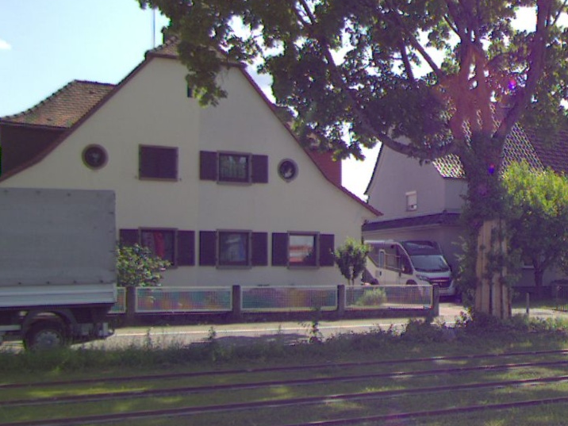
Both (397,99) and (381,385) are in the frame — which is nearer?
(381,385)

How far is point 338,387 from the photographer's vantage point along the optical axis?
32.2 ft

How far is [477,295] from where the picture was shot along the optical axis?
17249 mm

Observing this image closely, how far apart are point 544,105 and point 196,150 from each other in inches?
556

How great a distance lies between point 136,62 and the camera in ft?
95.0

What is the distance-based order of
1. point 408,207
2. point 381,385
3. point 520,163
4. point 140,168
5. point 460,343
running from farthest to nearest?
point 408,207, point 520,163, point 140,168, point 460,343, point 381,385

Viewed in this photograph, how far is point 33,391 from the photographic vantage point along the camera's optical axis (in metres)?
9.98

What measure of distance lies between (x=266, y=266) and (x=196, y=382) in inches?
766

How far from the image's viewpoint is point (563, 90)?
18.1 m

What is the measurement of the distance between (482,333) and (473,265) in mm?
2710

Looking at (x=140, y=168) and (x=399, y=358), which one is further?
(x=140, y=168)

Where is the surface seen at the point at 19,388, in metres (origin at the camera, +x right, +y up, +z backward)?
(-3.15, -2.09, -10.54)

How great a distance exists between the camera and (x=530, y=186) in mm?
32703

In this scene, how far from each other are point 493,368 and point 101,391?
17.2 ft

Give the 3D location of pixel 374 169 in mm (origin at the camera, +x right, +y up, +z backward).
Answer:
(5148, 2400, -44409)

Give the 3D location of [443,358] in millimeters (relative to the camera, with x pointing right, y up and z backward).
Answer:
(2543, -2260, -12329)

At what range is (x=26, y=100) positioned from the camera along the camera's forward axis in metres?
30.5

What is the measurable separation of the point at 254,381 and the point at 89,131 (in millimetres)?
19329

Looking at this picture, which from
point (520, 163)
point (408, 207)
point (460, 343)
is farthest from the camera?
point (408, 207)

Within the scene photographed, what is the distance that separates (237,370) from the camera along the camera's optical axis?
1145cm

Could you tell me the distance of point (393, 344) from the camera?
1390 centimetres

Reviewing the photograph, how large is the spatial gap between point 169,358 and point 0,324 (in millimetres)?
3166
